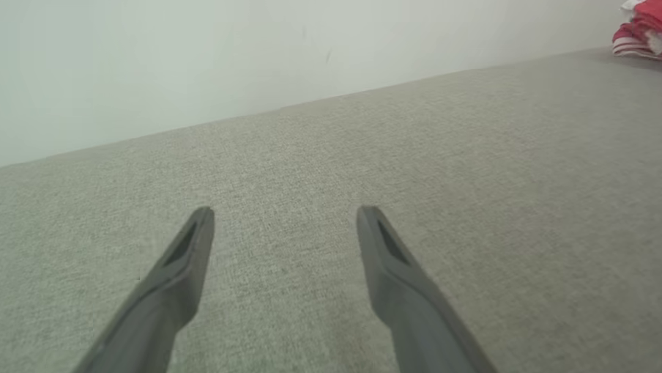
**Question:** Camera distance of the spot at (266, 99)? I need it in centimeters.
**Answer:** 50.8 cm.

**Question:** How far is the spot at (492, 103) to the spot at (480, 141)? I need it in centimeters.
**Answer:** 7.7 cm.

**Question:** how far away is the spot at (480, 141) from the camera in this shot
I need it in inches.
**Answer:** 9.6 in.

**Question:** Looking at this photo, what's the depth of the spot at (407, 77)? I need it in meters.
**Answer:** 0.586 m.

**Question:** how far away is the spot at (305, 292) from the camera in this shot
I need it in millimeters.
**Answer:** 140 mm.

